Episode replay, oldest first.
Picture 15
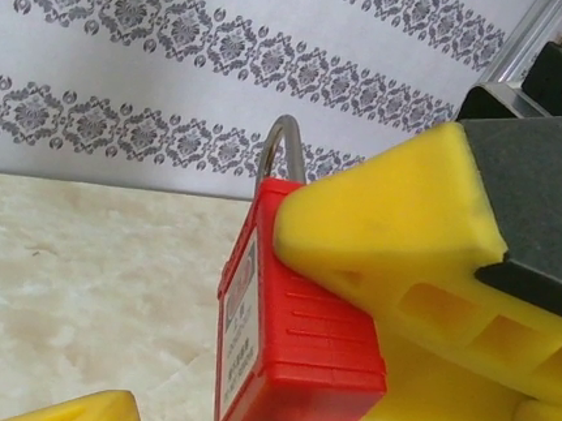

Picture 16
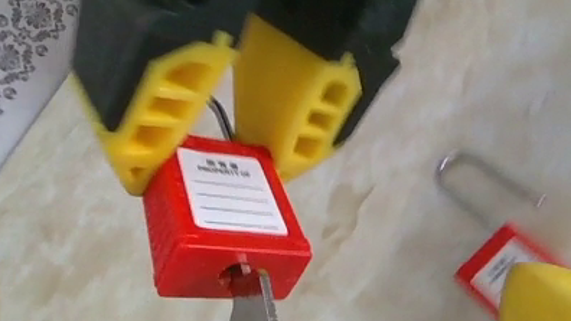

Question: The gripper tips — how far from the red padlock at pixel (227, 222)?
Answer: ~5.3 centimetres

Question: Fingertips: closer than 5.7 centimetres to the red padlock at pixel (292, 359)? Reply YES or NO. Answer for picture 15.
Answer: YES

